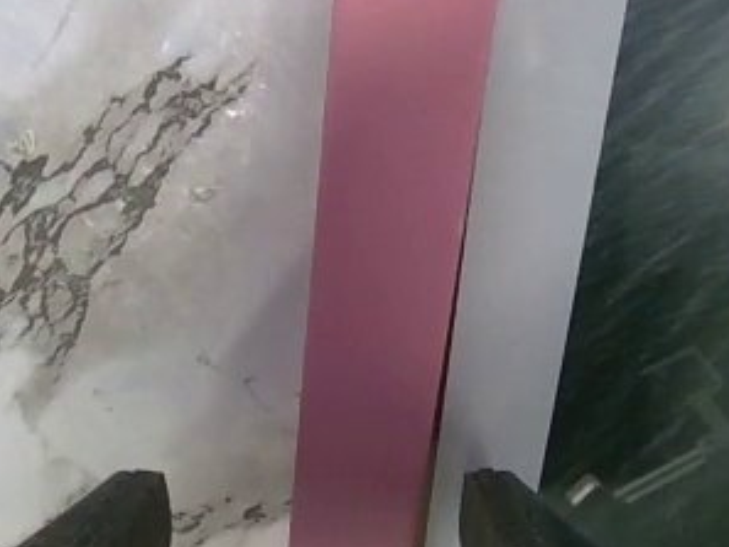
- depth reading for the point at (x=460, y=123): 13.1 cm.
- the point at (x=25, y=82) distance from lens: 15.1 cm.
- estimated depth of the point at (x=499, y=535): 11.5 cm.
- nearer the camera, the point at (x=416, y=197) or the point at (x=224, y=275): The point at (x=416, y=197).
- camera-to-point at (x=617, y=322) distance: 14.3 cm.
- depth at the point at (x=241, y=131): 15.0 cm.
